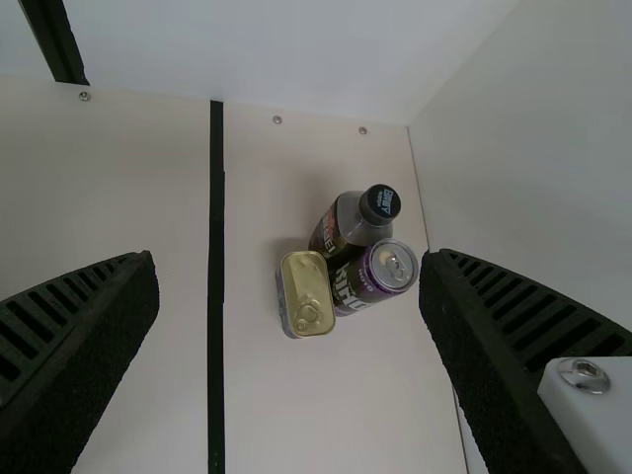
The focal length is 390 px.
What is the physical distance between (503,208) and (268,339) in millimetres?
319

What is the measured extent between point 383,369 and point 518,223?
24.3 centimetres

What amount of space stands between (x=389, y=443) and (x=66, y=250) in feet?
1.45

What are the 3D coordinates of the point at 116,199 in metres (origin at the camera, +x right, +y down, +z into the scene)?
(-0.244, -0.044, 0.469)

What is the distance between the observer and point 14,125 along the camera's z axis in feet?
1.51

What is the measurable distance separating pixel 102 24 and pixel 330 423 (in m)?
0.52

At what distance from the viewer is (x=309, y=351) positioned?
47.7 centimetres

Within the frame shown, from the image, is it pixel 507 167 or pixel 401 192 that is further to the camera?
pixel 401 192

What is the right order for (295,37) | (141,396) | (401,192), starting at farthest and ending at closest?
1. (401,192)
2. (295,37)
3. (141,396)

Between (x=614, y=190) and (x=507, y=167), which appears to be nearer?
(x=614, y=190)

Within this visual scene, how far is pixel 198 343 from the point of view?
0.44 metres

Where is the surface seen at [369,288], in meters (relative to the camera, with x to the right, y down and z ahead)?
(0.052, 0.052, 0.383)

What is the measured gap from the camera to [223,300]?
0.47 metres

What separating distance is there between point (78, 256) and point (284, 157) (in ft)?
0.95

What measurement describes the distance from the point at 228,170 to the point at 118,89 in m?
0.18

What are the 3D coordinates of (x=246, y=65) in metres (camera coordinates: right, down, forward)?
(-0.091, -0.221, 0.501)

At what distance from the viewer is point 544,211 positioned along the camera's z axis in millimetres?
401

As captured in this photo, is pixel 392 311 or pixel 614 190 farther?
pixel 392 311

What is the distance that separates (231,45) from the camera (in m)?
0.47

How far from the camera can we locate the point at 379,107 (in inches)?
23.72

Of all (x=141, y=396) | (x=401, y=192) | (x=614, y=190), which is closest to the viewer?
(x=614, y=190)

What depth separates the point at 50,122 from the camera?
47.6 cm

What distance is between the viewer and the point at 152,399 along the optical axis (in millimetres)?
409
